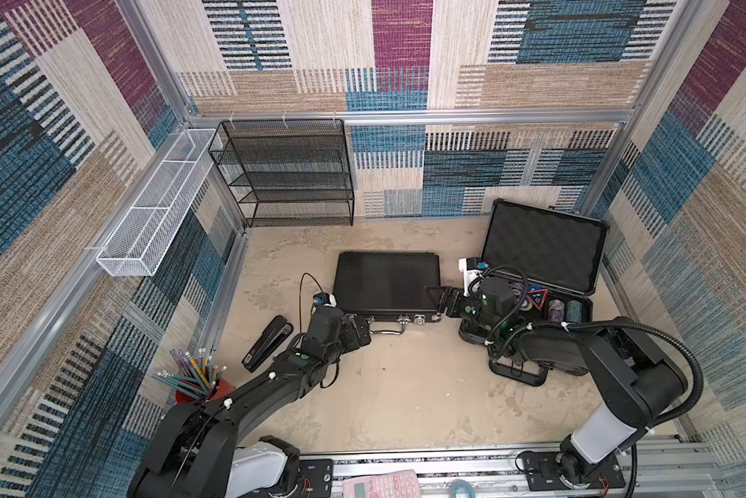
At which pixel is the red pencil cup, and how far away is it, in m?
(190, 370), 0.771 m
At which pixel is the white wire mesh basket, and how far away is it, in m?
(138, 243), 0.719 m
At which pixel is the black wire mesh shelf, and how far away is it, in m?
(281, 172), 1.118 m
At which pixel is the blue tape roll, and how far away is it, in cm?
(455, 486), 73.1 cm
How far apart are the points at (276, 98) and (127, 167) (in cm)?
38.0
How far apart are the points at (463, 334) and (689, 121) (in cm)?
70.8
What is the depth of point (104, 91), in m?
0.70
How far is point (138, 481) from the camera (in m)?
0.42
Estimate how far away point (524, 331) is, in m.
0.68
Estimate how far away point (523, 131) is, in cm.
102.4
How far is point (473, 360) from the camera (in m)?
0.90
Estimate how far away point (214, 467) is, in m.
0.41
